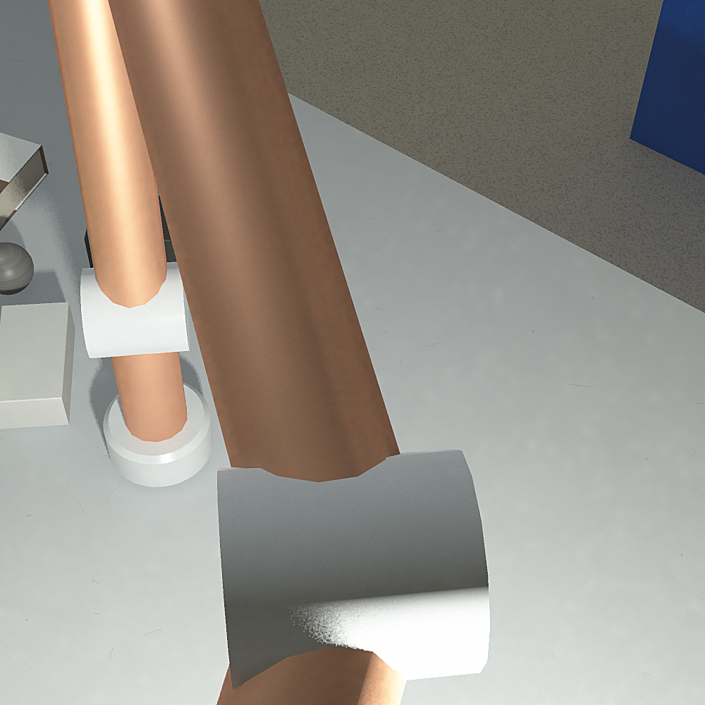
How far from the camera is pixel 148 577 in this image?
79.3 centimetres

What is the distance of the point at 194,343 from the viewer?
3.008ft

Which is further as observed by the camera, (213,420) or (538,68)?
(538,68)

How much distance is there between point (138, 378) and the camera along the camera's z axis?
0.766 meters

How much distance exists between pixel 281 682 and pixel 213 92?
150mm

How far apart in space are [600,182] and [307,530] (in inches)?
84.41

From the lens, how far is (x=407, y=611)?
278 mm

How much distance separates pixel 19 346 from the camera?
0.872 m

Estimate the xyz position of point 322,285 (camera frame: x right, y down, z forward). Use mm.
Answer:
(-8, -17, 310)

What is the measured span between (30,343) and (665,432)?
0.451 meters

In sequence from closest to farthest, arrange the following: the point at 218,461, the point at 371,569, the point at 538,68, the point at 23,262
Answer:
1. the point at 371,569
2. the point at 218,461
3. the point at 23,262
4. the point at 538,68

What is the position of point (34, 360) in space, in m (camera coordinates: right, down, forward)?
(-0.222, 0.006, 0.864)

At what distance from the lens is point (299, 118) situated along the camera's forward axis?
1.081 meters

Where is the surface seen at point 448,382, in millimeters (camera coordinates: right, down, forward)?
(69, 22, 897)

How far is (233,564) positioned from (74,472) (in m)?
0.592

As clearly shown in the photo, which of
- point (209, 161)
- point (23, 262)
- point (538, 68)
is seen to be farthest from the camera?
point (538, 68)

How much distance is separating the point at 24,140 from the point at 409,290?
0.340 meters

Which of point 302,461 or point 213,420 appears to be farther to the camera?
point 213,420

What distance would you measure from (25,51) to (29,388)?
1.381 ft

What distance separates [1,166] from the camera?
99.0cm

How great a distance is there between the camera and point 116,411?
2.732 ft

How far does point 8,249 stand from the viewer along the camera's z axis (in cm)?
92.0

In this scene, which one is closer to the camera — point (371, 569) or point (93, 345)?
point (371, 569)
